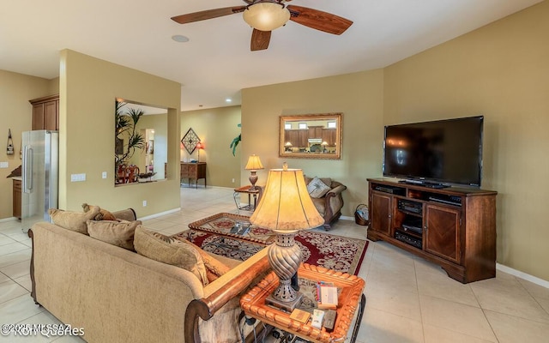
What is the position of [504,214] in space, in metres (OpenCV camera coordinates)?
(2.71, 0.51, 2.97)

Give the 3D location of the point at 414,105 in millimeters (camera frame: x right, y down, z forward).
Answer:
(2264, -1073, 4086)

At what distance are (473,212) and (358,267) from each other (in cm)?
137

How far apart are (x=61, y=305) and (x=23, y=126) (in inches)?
198

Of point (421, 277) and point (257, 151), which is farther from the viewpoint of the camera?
point (257, 151)

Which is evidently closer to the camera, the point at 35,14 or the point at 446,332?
the point at 446,332

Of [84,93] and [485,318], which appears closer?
[485,318]

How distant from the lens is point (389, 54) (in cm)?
404

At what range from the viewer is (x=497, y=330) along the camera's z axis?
1.96m

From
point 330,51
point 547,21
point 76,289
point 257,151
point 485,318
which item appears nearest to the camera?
point 76,289

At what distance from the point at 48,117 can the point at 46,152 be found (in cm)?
136

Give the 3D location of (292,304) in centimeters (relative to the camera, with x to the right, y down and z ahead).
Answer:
(9, 71, 135)

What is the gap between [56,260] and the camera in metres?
1.90

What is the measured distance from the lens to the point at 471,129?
2836 millimetres

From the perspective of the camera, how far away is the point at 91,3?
268cm

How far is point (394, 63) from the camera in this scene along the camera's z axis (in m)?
4.45

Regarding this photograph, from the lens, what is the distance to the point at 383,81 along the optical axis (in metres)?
4.73

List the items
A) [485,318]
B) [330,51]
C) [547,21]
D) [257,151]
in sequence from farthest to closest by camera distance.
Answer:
[257,151], [330,51], [547,21], [485,318]

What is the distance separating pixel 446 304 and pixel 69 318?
3.08 metres

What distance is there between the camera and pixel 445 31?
3.26 m

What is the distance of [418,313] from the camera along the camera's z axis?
2172 millimetres

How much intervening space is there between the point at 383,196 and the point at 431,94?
67.3 inches

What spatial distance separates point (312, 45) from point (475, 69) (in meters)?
2.14
